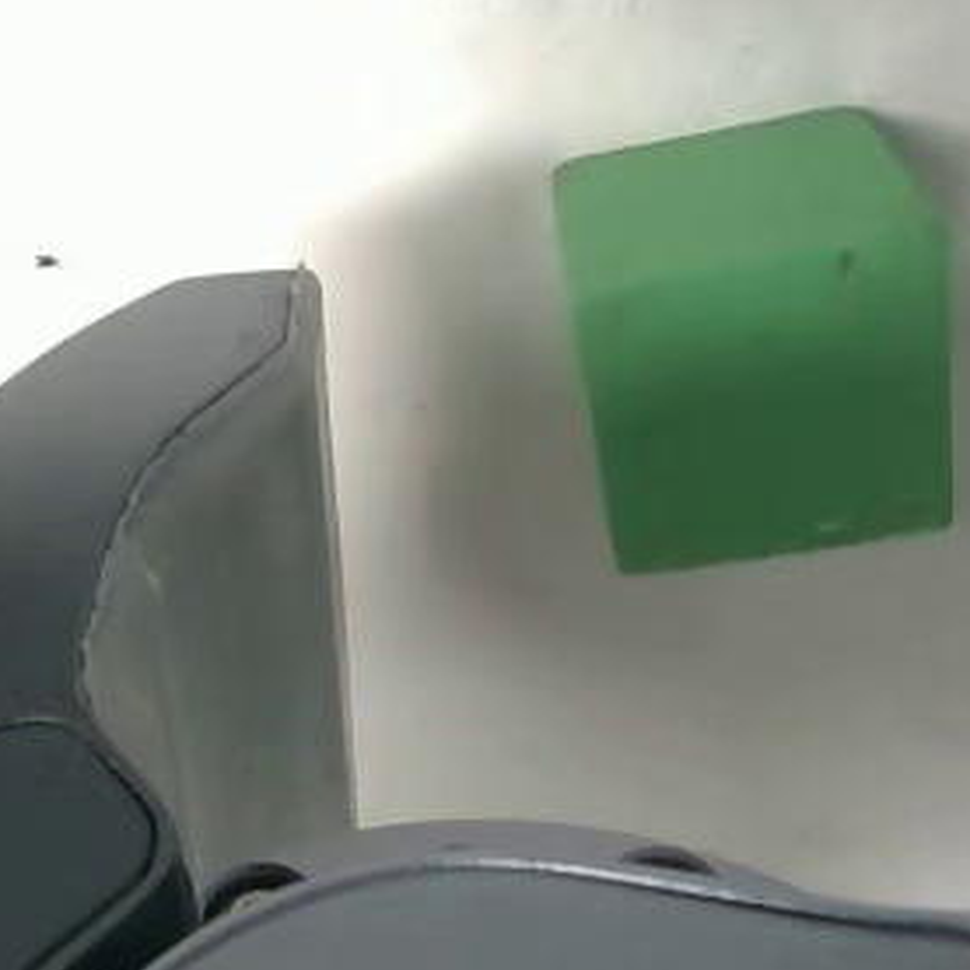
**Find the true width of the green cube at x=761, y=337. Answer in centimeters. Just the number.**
4.0

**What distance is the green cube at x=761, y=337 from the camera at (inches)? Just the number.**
6.0

